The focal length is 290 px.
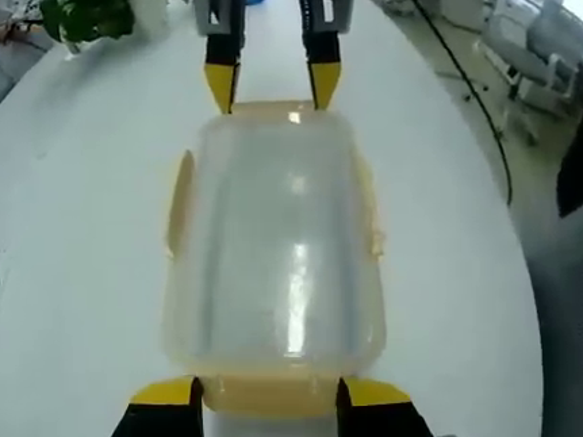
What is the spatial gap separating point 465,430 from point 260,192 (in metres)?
0.245

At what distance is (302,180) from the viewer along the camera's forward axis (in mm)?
212

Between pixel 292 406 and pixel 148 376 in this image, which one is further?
pixel 148 376

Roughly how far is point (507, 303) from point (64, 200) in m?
0.470

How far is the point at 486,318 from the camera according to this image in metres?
0.185

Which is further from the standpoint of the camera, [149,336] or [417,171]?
[417,171]

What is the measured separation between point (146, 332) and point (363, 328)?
161 mm

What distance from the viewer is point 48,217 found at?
0.248 metres

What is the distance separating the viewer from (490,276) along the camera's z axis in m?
0.203

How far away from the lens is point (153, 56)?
1.400 feet

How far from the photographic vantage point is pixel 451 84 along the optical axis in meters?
1.704

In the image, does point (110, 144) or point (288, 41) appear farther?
point (288, 41)

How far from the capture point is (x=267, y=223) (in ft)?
0.683

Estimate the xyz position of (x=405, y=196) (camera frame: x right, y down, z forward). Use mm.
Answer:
(102, -21, 244)

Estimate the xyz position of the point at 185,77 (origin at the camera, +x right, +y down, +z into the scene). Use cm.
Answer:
(-14.8, -20.9, 36.4)

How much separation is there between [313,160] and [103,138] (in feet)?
0.931

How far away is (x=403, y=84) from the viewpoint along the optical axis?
1.118 ft

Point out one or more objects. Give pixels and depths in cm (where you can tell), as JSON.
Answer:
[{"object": "side latches", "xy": [180, 200]}, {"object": "container", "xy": [276, 244]}, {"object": "yellow end latch", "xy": [272, 397], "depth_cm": 10.5}, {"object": "white table", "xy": [56, 257], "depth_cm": 22.1}]
